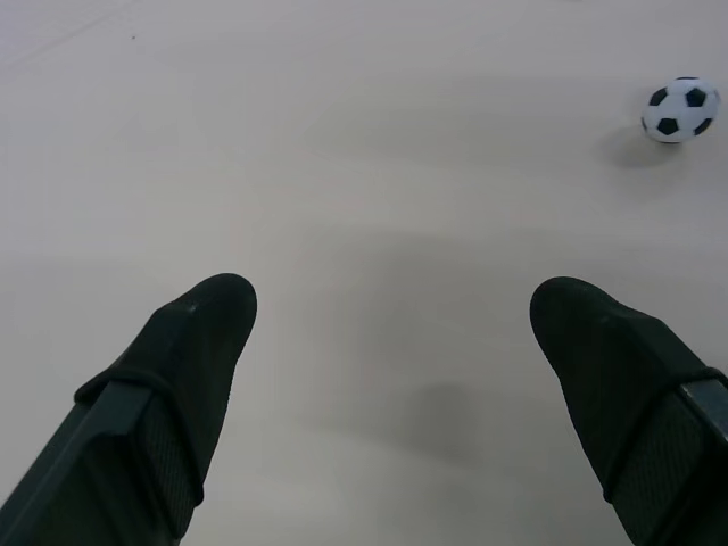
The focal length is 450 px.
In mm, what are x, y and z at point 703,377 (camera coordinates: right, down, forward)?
(47, 14, 62)

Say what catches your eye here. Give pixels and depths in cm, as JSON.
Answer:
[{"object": "ball", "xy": [680, 109], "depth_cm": 15.6}]

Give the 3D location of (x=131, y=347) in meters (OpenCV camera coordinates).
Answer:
(-0.035, 0.011, 0.067)

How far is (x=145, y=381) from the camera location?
6.2 centimetres

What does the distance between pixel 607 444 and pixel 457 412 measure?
0.125 feet

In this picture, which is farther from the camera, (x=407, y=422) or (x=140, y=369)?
(x=407, y=422)

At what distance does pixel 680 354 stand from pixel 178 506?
7.8 centimetres

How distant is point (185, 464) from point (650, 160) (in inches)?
6.86

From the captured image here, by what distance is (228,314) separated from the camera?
0.09 m

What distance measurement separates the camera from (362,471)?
100 millimetres

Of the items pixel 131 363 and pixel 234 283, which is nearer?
pixel 131 363

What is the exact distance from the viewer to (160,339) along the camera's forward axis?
0.224ft

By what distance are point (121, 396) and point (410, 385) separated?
0.07 meters

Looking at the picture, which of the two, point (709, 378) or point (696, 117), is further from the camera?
point (696, 117)

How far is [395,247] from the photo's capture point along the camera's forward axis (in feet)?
0.49

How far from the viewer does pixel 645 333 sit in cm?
7.0

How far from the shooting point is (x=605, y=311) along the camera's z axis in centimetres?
7.8

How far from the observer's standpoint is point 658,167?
157mm
